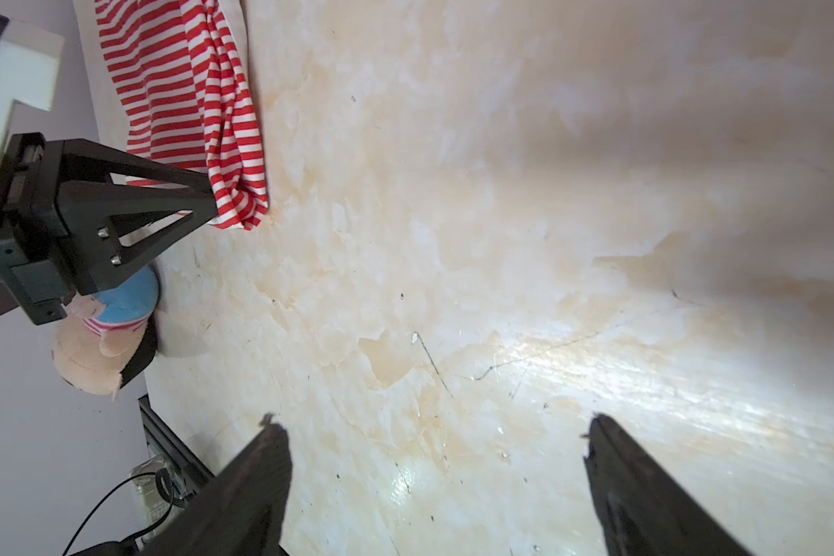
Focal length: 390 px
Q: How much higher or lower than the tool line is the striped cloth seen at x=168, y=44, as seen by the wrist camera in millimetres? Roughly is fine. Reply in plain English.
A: Nudge it 72 millimetres up.
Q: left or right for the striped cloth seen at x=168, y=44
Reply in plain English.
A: Left, that's it.
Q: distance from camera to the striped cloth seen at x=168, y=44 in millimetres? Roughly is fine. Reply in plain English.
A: The depth is 301 millimetres.
